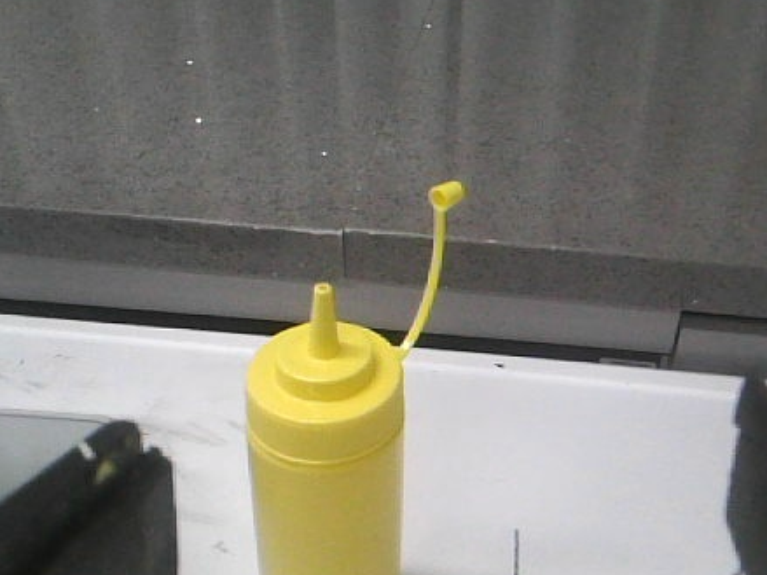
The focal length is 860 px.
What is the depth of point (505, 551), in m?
0.455
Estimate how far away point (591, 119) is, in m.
0.724
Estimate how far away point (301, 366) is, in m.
0.316
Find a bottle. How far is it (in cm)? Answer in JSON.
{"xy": [325, 378], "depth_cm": 31.1}
